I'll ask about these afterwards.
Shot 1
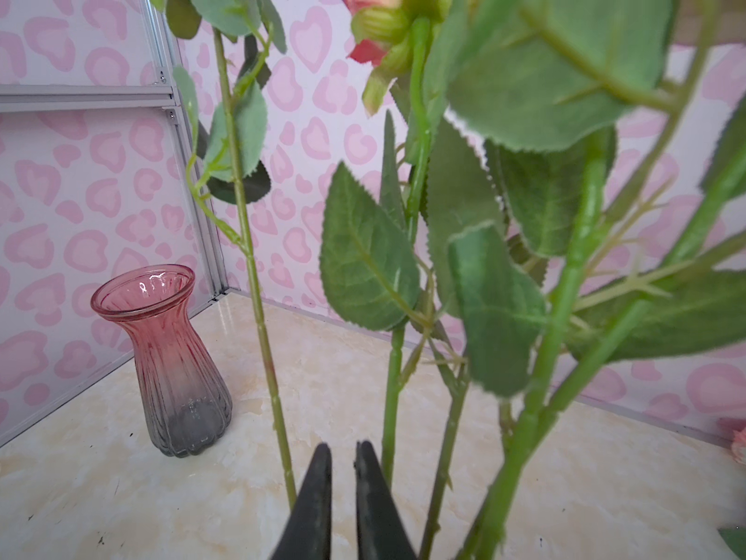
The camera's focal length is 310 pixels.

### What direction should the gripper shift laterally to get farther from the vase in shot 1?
right

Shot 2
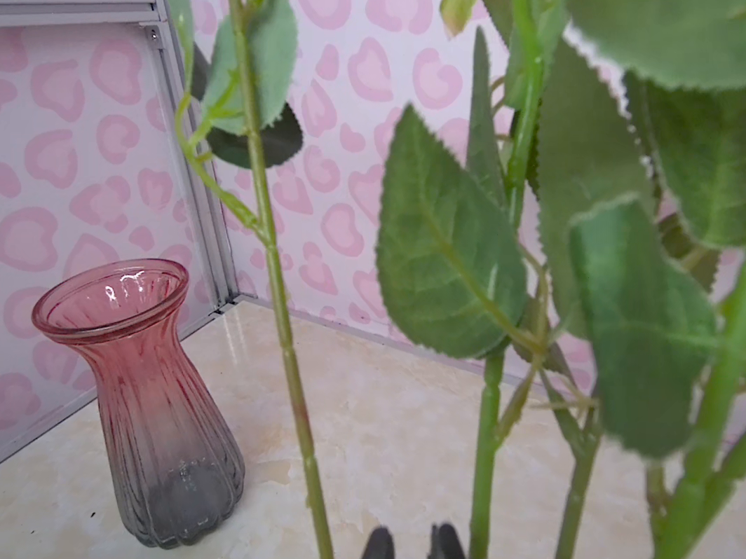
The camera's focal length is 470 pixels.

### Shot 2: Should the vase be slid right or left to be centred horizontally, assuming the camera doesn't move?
right

